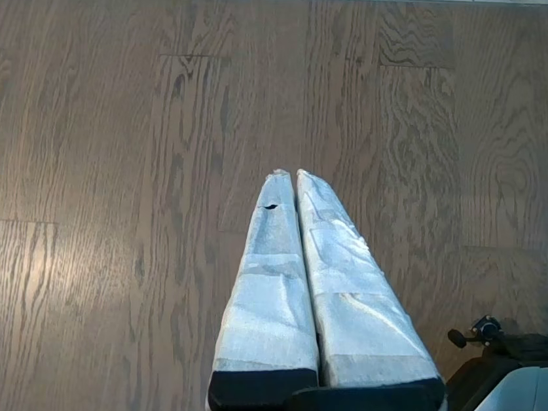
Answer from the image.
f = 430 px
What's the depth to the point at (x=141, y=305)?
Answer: 66.8 centimeters.
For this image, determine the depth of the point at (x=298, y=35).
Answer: 77.7 centimeters.
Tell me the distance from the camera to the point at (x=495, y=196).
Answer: 72.1 centimeters.
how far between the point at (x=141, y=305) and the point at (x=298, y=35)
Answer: 54.6 centimeters.
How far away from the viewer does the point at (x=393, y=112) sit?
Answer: 74.9 centimeters.
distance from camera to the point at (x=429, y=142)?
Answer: 73.9 centimeters.
